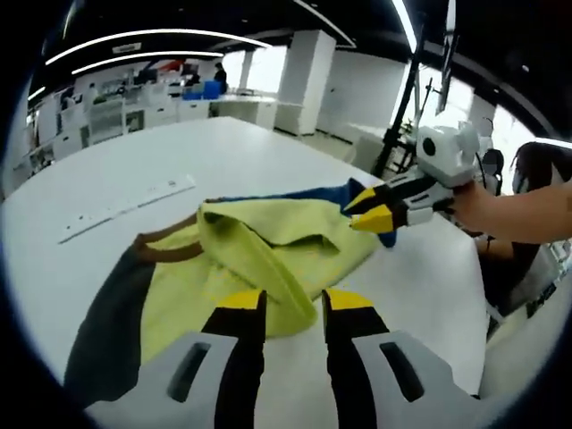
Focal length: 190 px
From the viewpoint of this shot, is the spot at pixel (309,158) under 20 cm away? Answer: nope
